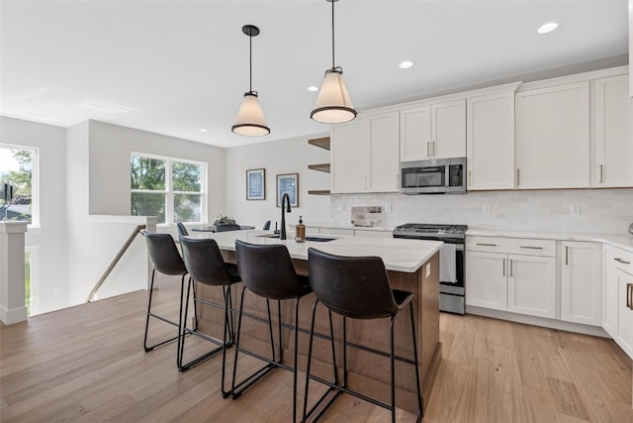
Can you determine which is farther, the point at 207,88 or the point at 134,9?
the point at 207,88

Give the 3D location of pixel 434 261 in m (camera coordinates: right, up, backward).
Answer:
(0.83, -0.35, -2.12)

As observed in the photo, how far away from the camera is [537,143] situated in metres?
3.07

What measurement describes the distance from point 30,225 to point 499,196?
22.1 ft

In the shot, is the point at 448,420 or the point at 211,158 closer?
the point at 448,420

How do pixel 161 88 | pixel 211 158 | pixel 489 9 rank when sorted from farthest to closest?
1. pixel 211 158
2. pixel 161 88
3. pixel 489 9

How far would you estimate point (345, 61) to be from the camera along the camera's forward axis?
298cm

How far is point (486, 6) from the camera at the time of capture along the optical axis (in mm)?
2164

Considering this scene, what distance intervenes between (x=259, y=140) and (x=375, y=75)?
3578 mm

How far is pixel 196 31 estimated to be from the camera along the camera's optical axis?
2463 millimetres

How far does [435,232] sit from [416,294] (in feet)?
5.76

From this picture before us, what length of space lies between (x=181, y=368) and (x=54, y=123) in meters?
5.01

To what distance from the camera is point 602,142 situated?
2793mm

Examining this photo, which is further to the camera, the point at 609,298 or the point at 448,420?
the point at 609,298

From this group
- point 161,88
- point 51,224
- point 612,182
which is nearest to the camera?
point 612,182

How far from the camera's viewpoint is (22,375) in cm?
204

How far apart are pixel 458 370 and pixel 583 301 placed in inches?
59.0

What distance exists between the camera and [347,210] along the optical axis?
4578 mm

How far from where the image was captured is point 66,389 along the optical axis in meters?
1.91

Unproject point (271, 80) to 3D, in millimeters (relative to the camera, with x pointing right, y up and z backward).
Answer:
(-507, 1470, -3422)

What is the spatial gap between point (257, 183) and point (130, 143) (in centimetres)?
239

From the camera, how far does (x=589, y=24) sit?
2.37m

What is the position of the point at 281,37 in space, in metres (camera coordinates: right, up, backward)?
(-0.29, 1.46, -2.54)
